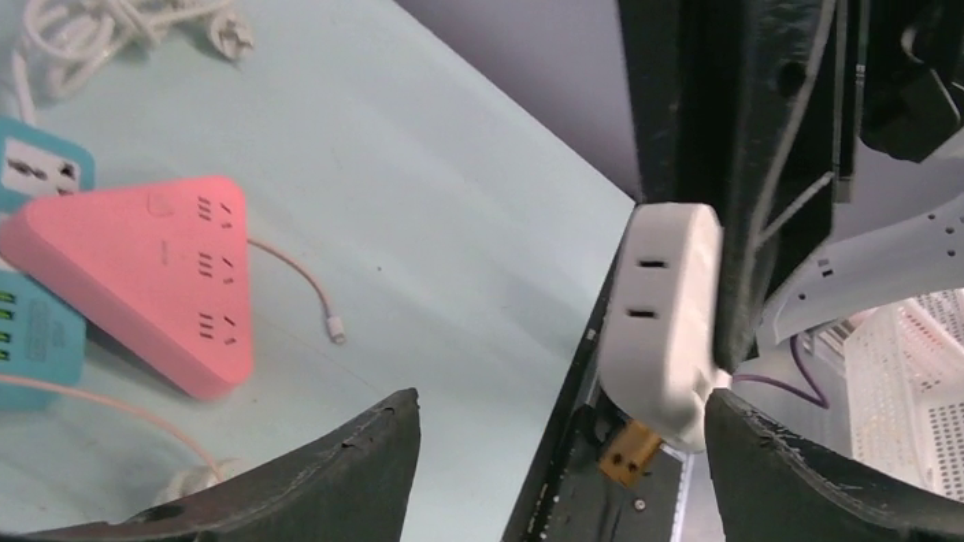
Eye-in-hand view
| closer object to fingertips the white power strip near (662,375) vs the pink power strip near (133,249) | The white power strip |
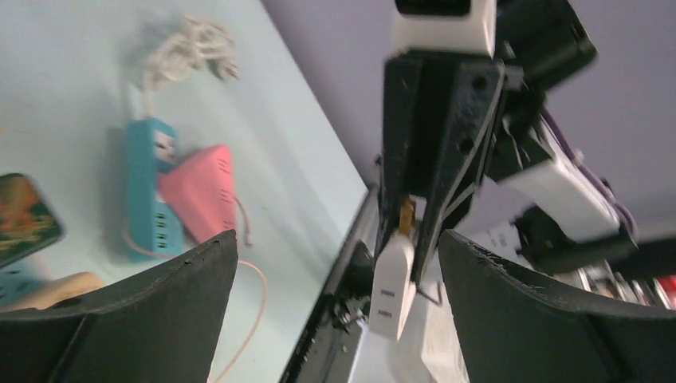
| closer object to fingertips the white plug near (393,294) vs the pink power strip near (198,185) | The white plug |
